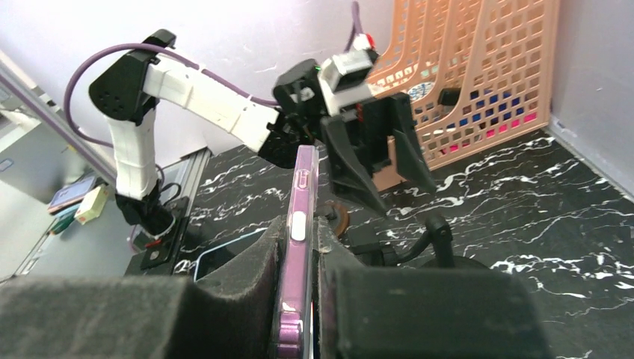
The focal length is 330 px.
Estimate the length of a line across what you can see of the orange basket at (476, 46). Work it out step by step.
Actual size ≈ 32.2 cm
Edges: (375, 84), (551, 84)
Size in the image = 551 − 375 = 176 px
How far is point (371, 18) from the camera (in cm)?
76.5
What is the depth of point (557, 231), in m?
0.399
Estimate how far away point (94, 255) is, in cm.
78.4
